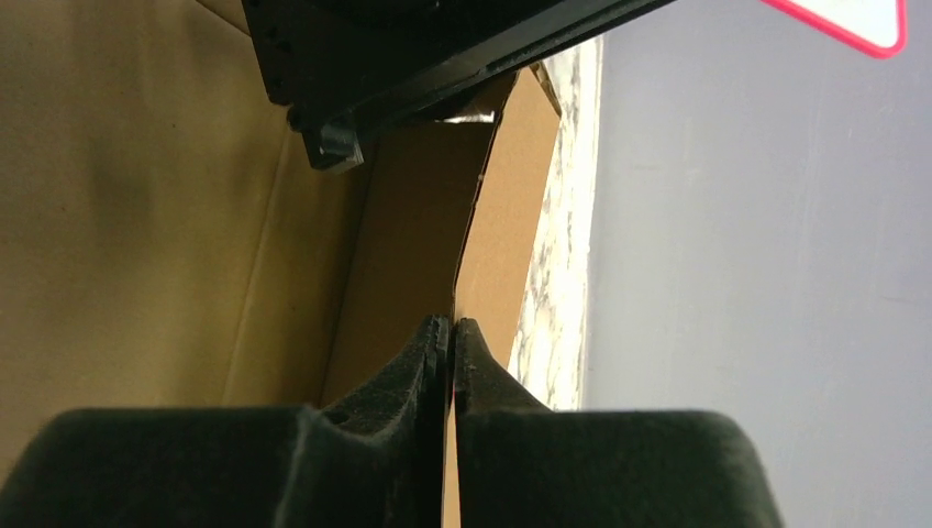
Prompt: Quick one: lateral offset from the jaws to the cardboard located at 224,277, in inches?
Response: left 3.4 in

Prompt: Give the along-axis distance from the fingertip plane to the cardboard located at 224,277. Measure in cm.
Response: 3.0 cm

